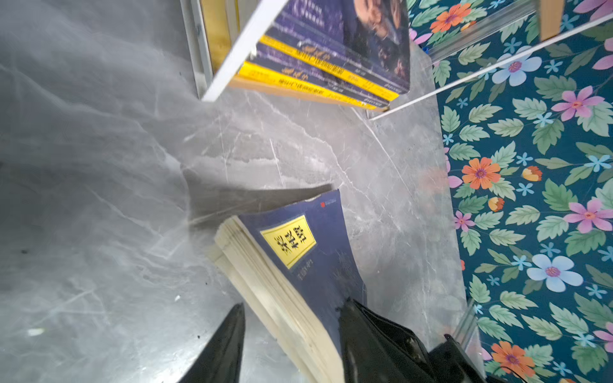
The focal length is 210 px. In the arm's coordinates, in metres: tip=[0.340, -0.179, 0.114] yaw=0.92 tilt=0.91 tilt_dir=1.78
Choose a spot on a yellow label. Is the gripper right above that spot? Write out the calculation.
Yellow label: at (290, 238)
Spot straight below the gripper: (206, 281)
Offset right in the image ≈ 0.054 m
Offset up in the image ≈ 0.031 m
Image right, in the arm's axes = (cos(yaw), sin(yaw)) = (cos(0.92), sin(0.92)) = (0.606, 0.796)
Image up, in the arm's axes = (-sin(yaw), cos(yaw)) = (-0.796, 0.606)
Move = offset right × image right + offset up × image up = 0.054 × (0.606, 0.796) + 0.031 × (-0.796, 0.606) = (0.008, 0.062) m
New position = tip + move = (0.340, -0.179) + (0.008, 0.062) = (0.348, -0.117) m
Length of the move = √(0.008² + 0.062²) = 0.063 m
Lined up (within 0.02 m)? 0.063 ≥ 0.02, so no
